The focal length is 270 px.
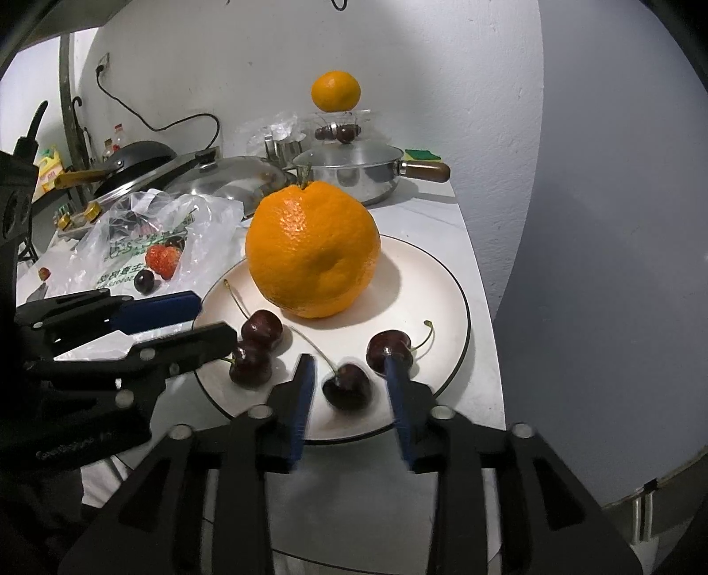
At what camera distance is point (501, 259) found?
2.289 ft

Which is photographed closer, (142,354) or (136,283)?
(142,354)

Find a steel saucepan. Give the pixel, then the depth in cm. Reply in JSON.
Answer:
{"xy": [354, 170], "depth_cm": 31.8}

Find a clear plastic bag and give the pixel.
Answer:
(146, 235)

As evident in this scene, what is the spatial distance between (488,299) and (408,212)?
590 mm

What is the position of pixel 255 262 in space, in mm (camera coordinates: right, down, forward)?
(-57, -16, 159)

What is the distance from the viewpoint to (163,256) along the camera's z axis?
0.256 meters

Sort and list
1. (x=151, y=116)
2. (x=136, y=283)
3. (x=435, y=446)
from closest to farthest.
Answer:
(x=435, y=446)
(x=136, y=283)
(x=151, y=116)

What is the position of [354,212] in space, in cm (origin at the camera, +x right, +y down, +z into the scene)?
(0.3, -4.7, 16.2)

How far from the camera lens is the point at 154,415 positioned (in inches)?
5.54

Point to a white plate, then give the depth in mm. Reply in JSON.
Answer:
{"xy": [425, 283], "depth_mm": 200}

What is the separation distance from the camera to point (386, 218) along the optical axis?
33.6 centimetres

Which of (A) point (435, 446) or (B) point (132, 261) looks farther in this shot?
(B) point (132, 261)

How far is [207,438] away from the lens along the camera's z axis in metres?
0.066

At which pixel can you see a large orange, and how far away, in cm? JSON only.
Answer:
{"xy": [313, 250], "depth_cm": 14.8}

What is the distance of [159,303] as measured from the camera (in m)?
0.133

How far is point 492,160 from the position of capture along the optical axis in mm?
537

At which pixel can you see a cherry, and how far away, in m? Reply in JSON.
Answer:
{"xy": [346, 392], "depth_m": 0.126}

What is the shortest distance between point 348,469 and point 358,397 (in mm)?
42

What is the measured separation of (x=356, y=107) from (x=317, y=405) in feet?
2.062

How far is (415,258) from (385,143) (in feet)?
1.619

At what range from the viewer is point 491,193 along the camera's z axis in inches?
23.27
